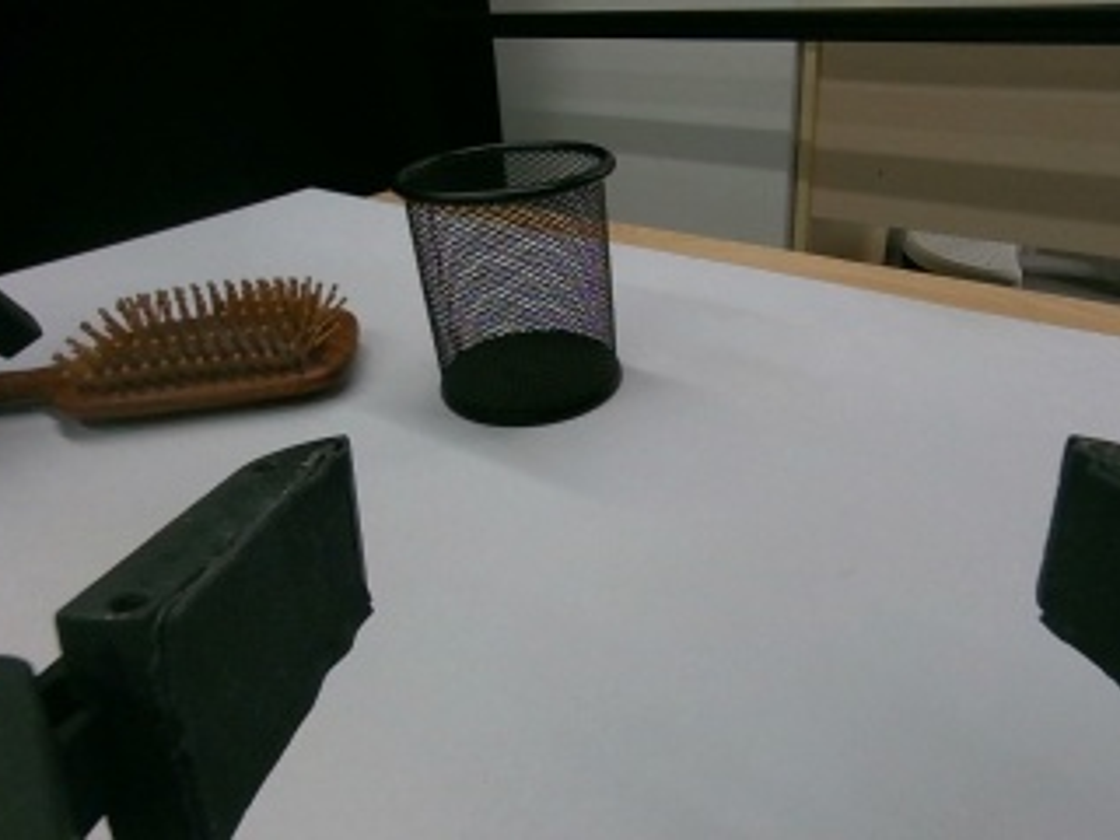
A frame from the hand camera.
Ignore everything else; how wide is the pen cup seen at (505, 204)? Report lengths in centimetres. I'd estimate 7.5 centimetres.
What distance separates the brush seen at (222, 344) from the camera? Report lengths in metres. 0.357 metres or so.
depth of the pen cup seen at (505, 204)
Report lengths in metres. Looks like 0.276 metres.
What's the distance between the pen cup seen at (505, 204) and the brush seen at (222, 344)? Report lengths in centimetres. Roughly 17.4 centimetres in a straight line.
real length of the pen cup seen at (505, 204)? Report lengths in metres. 0.127 metres or so.
